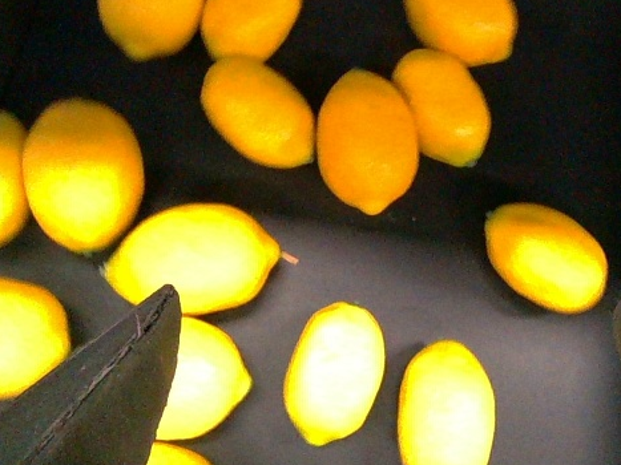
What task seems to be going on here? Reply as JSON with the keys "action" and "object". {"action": "pick up", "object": "lemon"}
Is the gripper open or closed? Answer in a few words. Can't tell for sure from this view
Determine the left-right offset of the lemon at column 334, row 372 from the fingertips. Left 2 centimetres
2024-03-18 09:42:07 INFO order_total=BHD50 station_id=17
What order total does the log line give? The order total in the log line is BHD50.
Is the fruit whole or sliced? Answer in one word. Whole
